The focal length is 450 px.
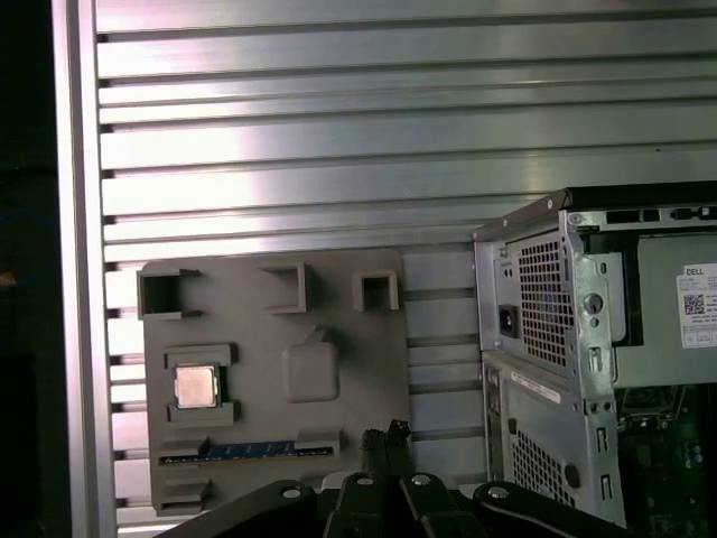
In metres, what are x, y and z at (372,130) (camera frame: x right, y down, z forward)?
(0.014, -0.126, 0.388)

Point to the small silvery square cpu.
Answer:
(196, 387)

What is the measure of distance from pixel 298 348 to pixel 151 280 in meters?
0.173

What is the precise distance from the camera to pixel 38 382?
1213 mm

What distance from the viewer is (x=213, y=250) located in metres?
0.383

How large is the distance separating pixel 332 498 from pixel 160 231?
0.336 meters

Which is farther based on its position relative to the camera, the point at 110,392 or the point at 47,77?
the point at 47,77

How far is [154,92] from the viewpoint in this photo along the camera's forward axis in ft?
1.266

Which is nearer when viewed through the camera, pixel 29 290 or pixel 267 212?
pixel 267 212

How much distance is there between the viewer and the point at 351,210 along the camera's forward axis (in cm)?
38.5

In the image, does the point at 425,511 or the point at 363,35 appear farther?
the point at 363,35

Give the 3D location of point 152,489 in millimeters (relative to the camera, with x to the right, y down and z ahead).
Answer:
(-170, 178, 366)

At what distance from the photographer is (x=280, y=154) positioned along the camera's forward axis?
38.6cm

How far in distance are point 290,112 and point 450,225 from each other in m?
0.171

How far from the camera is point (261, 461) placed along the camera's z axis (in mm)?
368

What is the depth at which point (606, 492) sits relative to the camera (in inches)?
8.19

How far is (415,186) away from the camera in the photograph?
1.268 feet

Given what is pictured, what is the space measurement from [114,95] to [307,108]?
0.169 meters

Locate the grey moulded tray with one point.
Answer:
(252, 337)
